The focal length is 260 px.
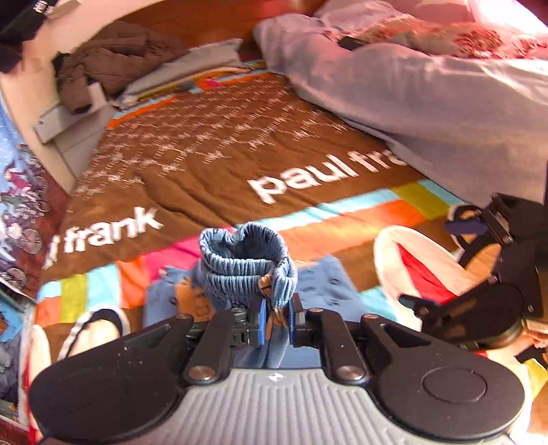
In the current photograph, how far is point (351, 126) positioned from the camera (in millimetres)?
542

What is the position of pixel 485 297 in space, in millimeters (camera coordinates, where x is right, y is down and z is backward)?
(142, 41, -127)

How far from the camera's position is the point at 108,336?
0.857ft

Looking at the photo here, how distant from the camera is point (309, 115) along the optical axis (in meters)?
0.600

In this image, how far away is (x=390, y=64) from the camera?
17.30 inches

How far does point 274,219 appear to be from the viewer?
0.374m

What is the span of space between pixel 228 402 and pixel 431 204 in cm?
41.9

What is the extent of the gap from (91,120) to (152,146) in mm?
789

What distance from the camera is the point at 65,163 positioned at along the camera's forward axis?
1.023 metres

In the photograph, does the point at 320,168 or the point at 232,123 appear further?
the point at 232,123

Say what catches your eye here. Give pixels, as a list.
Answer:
- pale nightstand [69, 126]

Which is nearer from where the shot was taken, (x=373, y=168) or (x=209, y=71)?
(x=373, y=168)

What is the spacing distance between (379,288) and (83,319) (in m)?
0.408

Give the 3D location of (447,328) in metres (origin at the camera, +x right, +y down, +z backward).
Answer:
(0.120, 0.064, -0.142)

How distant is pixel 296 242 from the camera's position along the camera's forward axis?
342 millimetres

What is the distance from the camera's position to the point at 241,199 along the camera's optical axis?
0.411 metres

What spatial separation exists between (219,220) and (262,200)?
0.250ft

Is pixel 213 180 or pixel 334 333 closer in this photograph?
pixel 334 333
